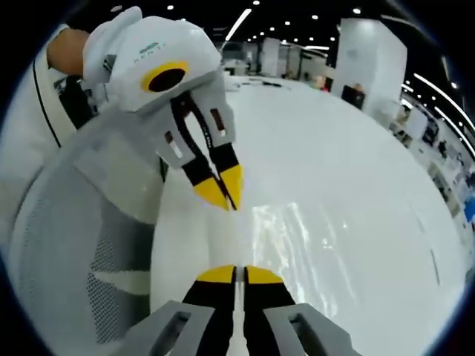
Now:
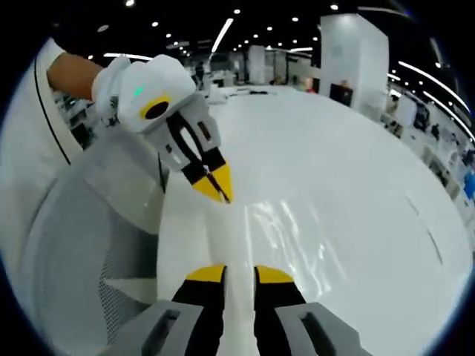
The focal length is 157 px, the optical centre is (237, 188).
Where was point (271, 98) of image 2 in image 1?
[285, 92]
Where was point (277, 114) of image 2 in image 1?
[290, 109]
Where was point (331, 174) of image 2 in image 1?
[344, 180]
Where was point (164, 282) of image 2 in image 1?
[156, 287]
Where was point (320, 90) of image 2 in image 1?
[332, 90]
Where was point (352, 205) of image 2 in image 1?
[363, 217]
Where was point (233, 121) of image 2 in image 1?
[244, 110]
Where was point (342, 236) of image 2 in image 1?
[351, 249]
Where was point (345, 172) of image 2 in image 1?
[358, 180]
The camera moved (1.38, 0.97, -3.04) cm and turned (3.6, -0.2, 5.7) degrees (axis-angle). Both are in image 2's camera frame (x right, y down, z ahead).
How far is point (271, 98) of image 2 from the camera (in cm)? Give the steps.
Same point in image 1: (285, 92)
Lens distortion: too large to triangulate
Depth ≈ 85.5 cm
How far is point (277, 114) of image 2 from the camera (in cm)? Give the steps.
Same point in image 1: (290, 109)
Lens distortion: too large to triangulate
Depth ≈ 59.5 cm
